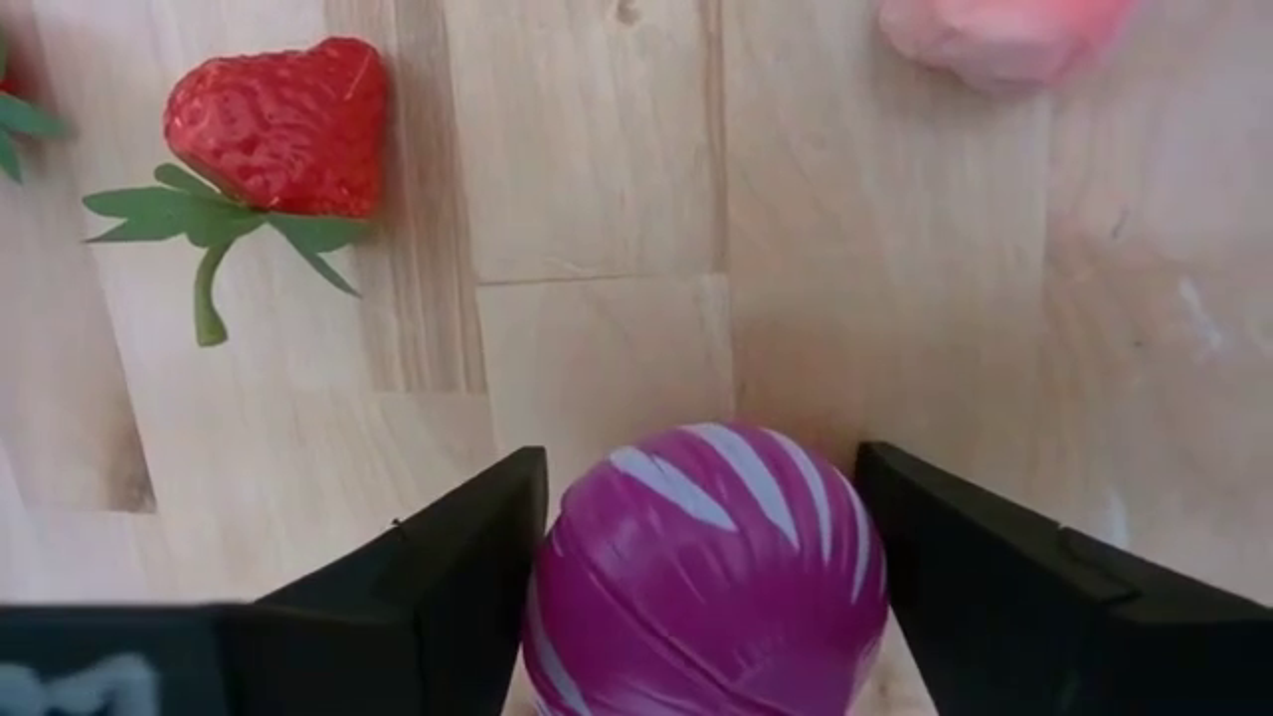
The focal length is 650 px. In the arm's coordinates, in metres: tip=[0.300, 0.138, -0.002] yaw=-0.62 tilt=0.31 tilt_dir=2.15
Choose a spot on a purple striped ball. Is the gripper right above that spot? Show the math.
Purple striped ball: at (709, 567)
Where the gripper would land: (701, 470)
Error right in the image ≈ 0.007 m
Error up in the image ≈ 0.002 m
Image right, in the arm's axes = (cos(yaw), sin(yaw)) = (cos(-0.62), sin(-0.62)) = (0.814, -0.581)
Image up, in the arm's axes = (-sin(yaw), cos(yaw)) = (0.581, 0.814)
Move = error right × image right + error up × image up = 0.007 × (0.814, -0.581) + 0.002 × (0.581, 0.814) = (0.007, -0.002) m
Goal = tip + move = (0.300, 0.138) + (0.007, -0.002) = (0.307, 0.136) m
Distance to move = √(0.007² + (-0.002)²) = 0.007 m
Lined up (within 0.02 m)? 0.007 < 0.02, so yes
